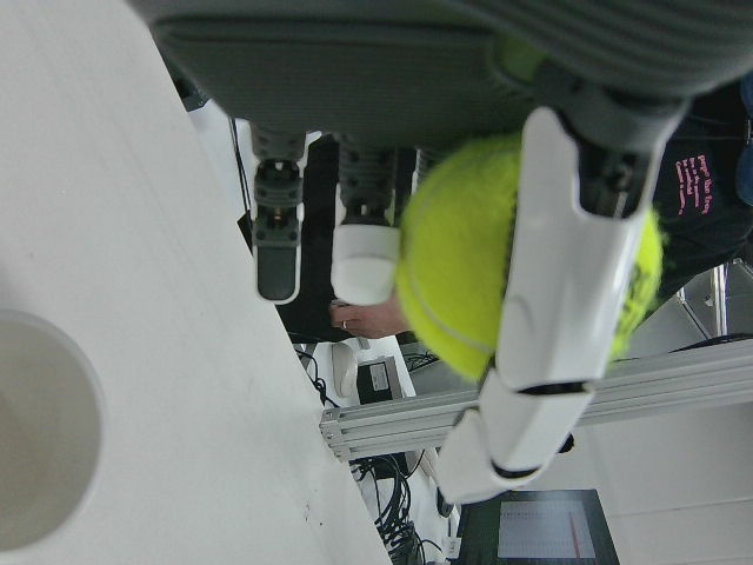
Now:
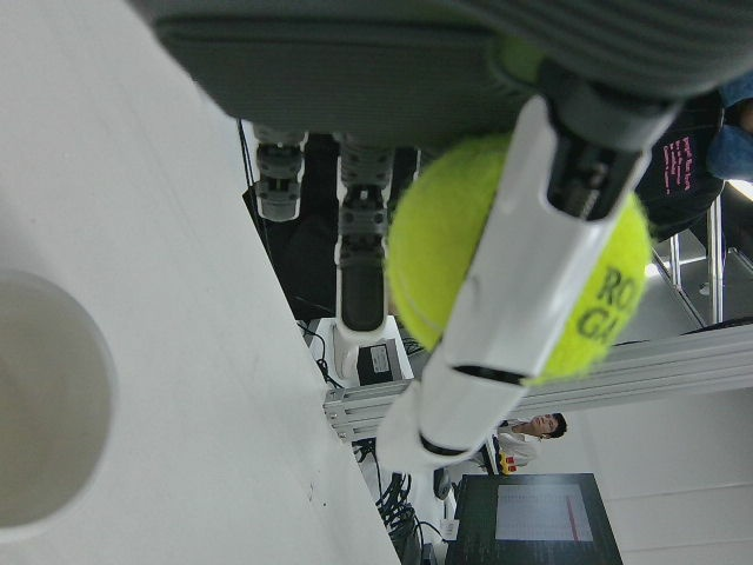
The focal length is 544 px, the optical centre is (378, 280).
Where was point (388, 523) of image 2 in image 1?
[389, 541]
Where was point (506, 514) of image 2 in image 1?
[508, 532]
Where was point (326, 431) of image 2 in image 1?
[323, 451]
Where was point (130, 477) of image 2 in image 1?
[124, 500]
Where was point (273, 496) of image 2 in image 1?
[269, 516]
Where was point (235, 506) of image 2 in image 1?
[230, 527]
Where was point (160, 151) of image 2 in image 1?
[155, 181]
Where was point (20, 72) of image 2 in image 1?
[19, 112]
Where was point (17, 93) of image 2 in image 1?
[15, 133]
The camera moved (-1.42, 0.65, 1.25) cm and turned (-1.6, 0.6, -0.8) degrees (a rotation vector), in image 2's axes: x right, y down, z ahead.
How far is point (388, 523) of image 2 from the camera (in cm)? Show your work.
In image 1: (389, 541)
Lens distortion: small
Corrected for the turn = (389, 541) rotated by (1.6, -0.6, 0.8) degrees = (380, 523)
Disparity in x = 380 − 388 = -8 px, too small to triangulate
Estimated depth ≈ 88.5 cm
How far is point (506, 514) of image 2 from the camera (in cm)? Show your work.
In image 1: (508, 532)
Lens distortion: small
Corrected for the turn = (508, 532) rotated by (1.6, -0.6, 0.8) degrees = (497, 515)
Disparity in x = 497 − 506 = -9 px, too small to triangulate
Estimated depth ≈ 107.1 cm
